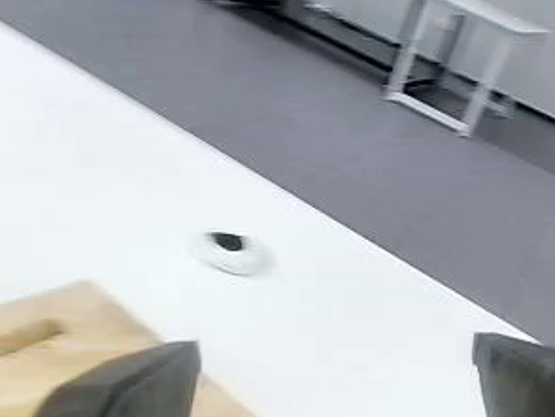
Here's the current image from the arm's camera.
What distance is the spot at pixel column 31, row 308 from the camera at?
About 29.4 centimeters
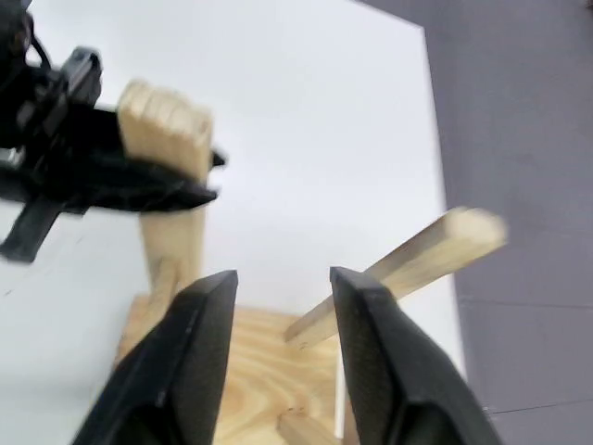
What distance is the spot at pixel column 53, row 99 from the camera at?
About 13.4 centimeters
